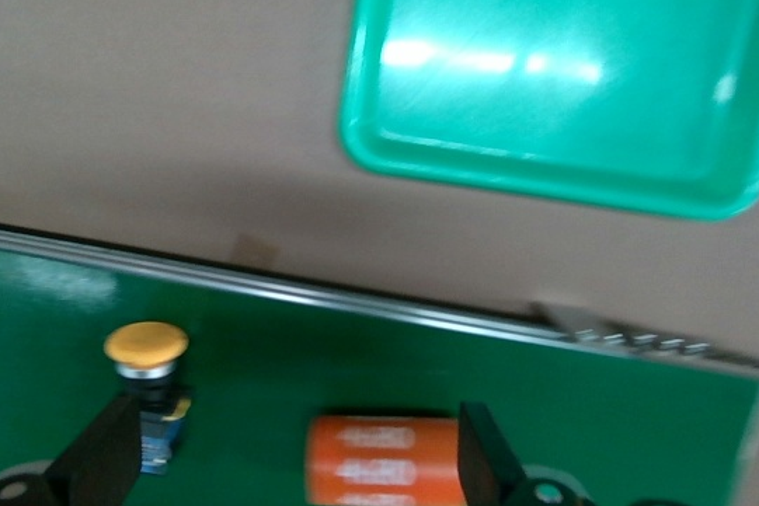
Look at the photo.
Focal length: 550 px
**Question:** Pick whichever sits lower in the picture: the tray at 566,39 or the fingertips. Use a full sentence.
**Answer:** The fingertips are lower in the picture.

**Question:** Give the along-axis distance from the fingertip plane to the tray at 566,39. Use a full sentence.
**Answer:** To be level with the tray at 566,39, the gripper must still advance 7 inches.

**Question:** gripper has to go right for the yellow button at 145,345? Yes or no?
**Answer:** No.

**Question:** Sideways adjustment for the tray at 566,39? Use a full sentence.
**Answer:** With respect to the gripper tips, the lateral displacement of the tray at 566,39 is 6 inches right.

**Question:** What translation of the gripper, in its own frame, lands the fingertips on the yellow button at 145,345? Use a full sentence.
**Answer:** Measured from the fingertips in the end effector's frame, the yellow button at 145,345 lies 4 inches left, 1 inch down and 5 inches forward.

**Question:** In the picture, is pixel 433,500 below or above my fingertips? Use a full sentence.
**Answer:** In the picture, pixel 433,500 is below the fingertips.

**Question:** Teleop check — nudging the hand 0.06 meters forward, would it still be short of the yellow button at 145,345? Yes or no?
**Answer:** Yes.

